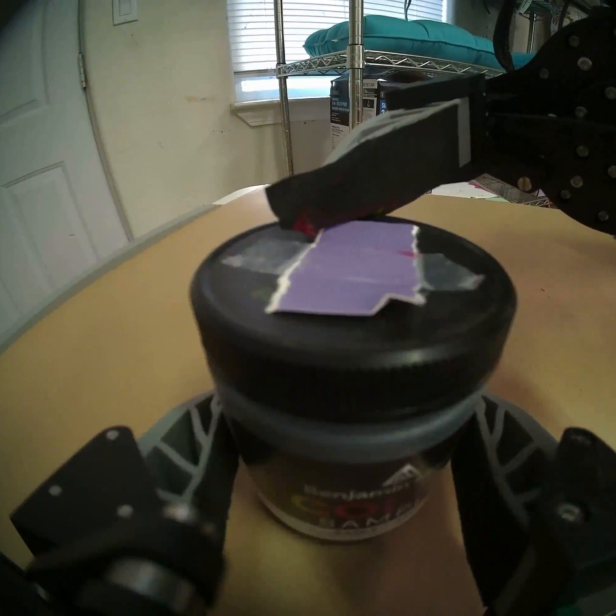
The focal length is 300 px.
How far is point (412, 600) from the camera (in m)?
0.074
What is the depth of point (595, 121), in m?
0.085
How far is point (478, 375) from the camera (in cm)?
5.7
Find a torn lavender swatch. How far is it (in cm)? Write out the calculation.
Position in the image: (357, 266)
Edge pixels: (287, 268), (420, 268)
Span in pixels = 420 - 287 = 133 px
True span ≈ 3.0 cm
Depth = focal length · true span / span in pixels = 300 · 3.0 / 133 = 6.8 cm
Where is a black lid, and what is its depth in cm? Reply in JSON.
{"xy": [409, 360], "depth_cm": 4.9}
